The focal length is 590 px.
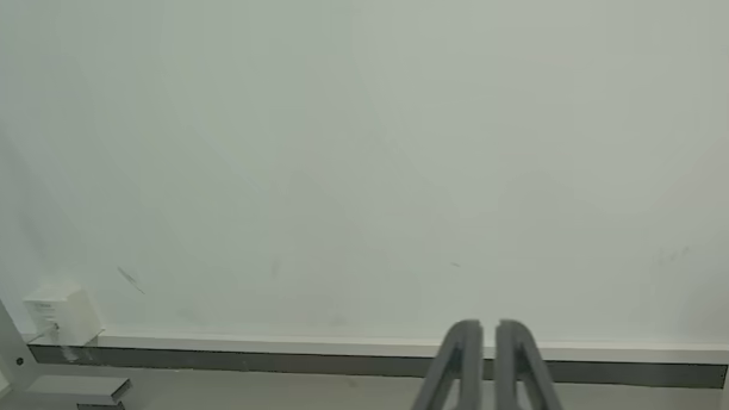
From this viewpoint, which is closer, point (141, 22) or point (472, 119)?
point (472, 119)

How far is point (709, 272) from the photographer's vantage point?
2.143 feet

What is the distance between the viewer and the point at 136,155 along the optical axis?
0.913 meters

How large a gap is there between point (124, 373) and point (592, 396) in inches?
31.09

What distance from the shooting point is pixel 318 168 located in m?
0.812

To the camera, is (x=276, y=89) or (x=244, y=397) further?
(x=244, y=397)

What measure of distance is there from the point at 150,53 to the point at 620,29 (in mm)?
574

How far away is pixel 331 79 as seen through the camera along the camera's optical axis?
0.758 meters

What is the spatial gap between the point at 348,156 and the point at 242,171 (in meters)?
0.159

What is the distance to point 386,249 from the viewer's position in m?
0.821

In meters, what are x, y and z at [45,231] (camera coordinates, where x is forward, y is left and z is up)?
(1.043, 0.494, -0.050)

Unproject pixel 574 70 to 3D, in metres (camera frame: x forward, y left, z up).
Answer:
(0.639, -0.228, 0.149)

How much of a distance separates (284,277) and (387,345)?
182mm

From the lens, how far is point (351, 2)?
713 mm

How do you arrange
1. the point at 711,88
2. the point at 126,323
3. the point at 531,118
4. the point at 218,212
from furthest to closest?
1. the point at 126,323
2. the point at 218,212
3. the point at 531,118
4. the point at 711,88

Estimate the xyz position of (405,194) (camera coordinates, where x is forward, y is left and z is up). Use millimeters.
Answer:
(778, -52, 13)

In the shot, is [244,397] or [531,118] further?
[244,397]

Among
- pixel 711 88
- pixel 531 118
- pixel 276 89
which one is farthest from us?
pixel 276 89

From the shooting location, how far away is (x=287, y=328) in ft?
3.100

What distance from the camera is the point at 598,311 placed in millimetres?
732

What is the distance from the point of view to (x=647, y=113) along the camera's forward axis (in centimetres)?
62.3

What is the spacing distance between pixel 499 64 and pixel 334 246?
340 mm

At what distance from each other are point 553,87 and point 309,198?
0.358 meters
